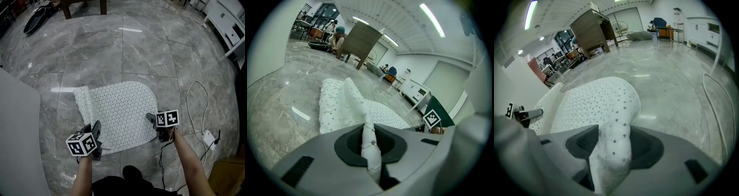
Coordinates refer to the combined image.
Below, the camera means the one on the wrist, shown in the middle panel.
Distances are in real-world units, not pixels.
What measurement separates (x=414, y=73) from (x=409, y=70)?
14.42 inches

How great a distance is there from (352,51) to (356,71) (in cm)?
39.9

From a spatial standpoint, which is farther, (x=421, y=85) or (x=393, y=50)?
(x=393, y=50)

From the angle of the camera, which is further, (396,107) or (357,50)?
(357,50)

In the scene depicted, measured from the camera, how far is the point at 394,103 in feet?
2.006

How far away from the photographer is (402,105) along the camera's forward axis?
0.829 m

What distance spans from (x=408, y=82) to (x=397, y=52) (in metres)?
4.653

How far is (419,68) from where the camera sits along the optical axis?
7.503 feet

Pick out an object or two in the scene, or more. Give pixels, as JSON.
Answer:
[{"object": "mat", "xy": [362, 111]}]

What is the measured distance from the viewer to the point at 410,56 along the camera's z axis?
312.3 centimetres

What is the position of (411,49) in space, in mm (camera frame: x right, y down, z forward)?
(2968, -3297, 2786)

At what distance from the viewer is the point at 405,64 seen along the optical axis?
3.309 meters

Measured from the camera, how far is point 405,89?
214.3 centimetres

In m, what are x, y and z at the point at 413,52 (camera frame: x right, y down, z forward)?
(3.013, -2.997, 2.744)

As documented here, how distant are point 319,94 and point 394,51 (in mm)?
6787

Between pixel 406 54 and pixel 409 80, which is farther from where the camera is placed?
pixel 406 54

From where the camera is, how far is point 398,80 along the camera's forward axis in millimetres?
2560

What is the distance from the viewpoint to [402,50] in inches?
143.08
